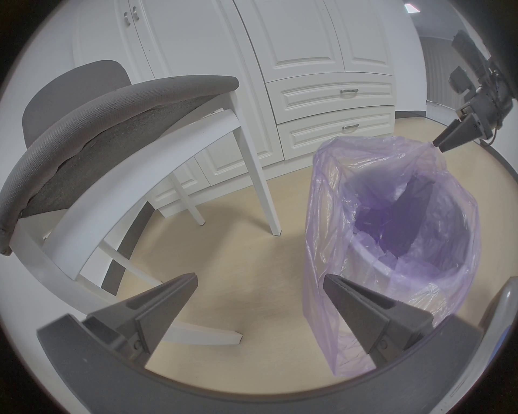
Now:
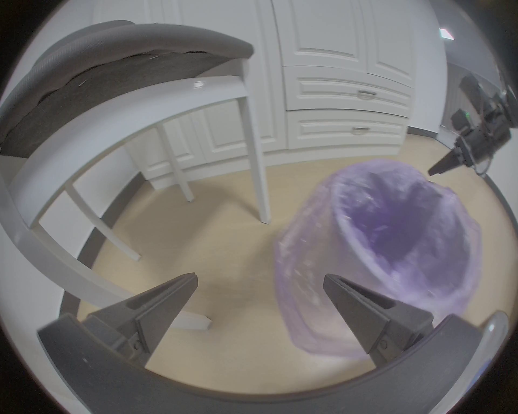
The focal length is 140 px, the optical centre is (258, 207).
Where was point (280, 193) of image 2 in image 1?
[286, 203]
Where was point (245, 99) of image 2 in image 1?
[239, 128]
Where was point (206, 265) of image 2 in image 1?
[228, 284]
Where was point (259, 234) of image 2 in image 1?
[272, 246]
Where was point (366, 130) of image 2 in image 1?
[355, 127]
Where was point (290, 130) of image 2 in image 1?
[284, 141]
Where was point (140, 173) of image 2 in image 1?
[148, 203]
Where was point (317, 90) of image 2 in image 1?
[302, 99]
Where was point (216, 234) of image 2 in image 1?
[232, 253]
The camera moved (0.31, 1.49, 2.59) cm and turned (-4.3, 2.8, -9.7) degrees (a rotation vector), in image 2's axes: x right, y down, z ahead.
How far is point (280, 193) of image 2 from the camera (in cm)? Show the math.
Match in image 1: (286, 203)
Lens distortion: small
With the camera's turn undone = (286, 203) rotated by (4.3, -2.8, 9.7) degrees = (280, 197)
Disparity in y = 197 − 193 = 4 px, too small to triangulate
Depth by eye ≈ 54.2 cm
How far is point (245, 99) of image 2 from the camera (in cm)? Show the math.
Match in image 1: (239, 128)
Lens distortion: too large to triangulate
Depth by eye ≈ 20.7 cm
